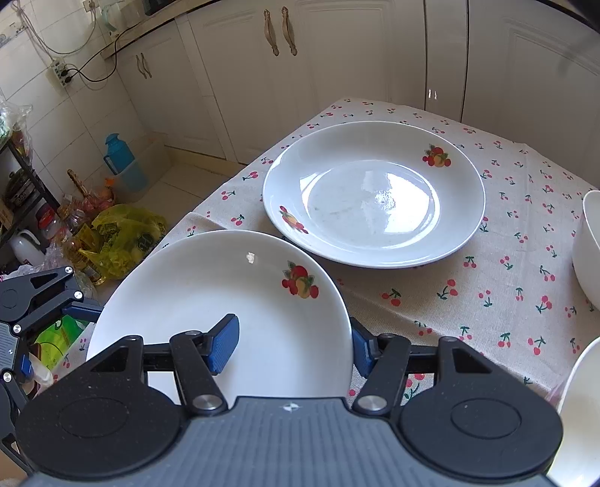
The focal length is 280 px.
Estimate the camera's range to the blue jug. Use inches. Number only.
48.7
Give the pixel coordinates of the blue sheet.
Can't see any blue sheet.
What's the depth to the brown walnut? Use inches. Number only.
Not visible.
